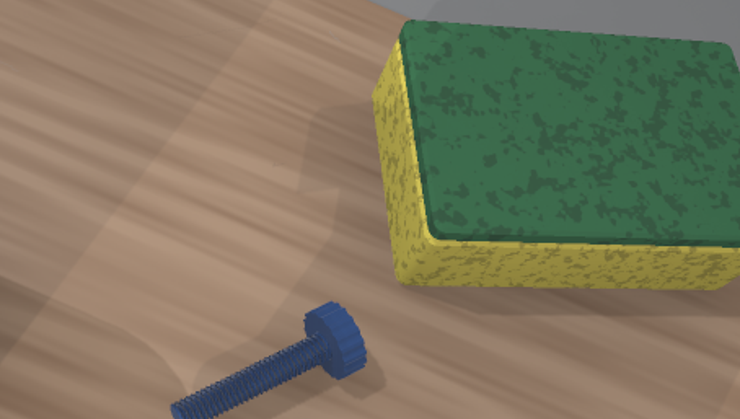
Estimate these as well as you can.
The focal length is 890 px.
how far away is the sponge at 571,160 from the camera in this shot
Answer in millimeters. Digits only.
Answer:
244
How much distance separates the camera from the bolt at 321,348? Answer in millimeters. Digits only.
Answer:
222
Compute the depth of the point at 372,261 in camera coordinates. Answer in millimeters. Digits only.
Answer:
253
Estimate depth: the point at 621,357. Answer in millimeters. Digits only.
Answer:
260
is the point at 512,201 closer than 90mm to the camera
(yes/no)
Answer:
No
